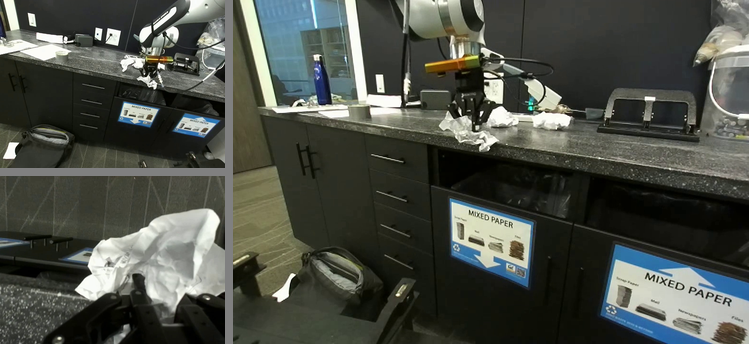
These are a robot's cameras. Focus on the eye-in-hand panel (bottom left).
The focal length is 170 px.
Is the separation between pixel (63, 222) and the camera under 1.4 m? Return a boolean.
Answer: true
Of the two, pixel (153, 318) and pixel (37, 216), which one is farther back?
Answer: pixel (37, 216)
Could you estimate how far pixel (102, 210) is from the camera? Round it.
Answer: 1.01 m
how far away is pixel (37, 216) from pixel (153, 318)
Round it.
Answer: 1.13 m
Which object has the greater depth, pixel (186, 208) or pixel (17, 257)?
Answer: pixel (186, 208)
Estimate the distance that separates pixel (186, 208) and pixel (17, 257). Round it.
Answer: 0.88 m
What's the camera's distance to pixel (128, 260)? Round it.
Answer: 0.15 m
